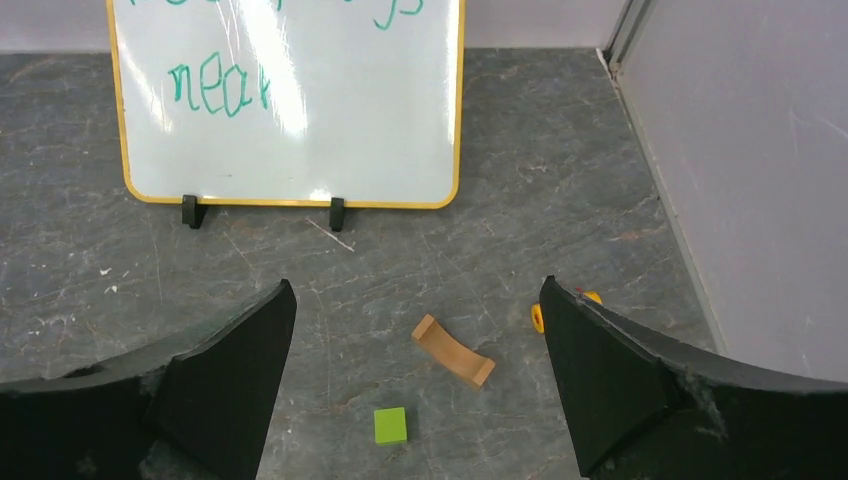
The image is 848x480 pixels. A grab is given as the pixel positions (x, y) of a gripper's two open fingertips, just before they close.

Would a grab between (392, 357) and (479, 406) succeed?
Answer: No

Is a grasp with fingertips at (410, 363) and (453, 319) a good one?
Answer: Yes

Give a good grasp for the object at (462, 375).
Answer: [[430, 390], [471, 323]]

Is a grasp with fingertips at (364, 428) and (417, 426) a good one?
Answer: Yes

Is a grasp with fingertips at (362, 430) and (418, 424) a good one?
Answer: Yes

